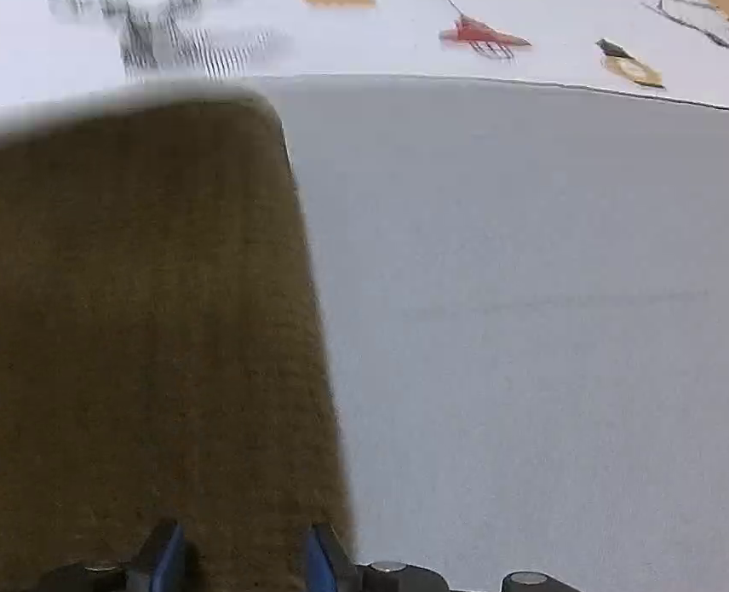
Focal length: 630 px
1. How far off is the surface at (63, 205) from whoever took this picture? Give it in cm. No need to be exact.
That's 24cm.
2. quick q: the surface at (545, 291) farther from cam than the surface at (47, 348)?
yes
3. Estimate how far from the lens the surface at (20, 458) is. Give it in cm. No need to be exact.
Roughly 17cm.
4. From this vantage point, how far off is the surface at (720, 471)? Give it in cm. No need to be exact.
Estimated at 25cm.
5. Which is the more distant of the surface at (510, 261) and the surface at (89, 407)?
The surface at (510, 261) is more distant.
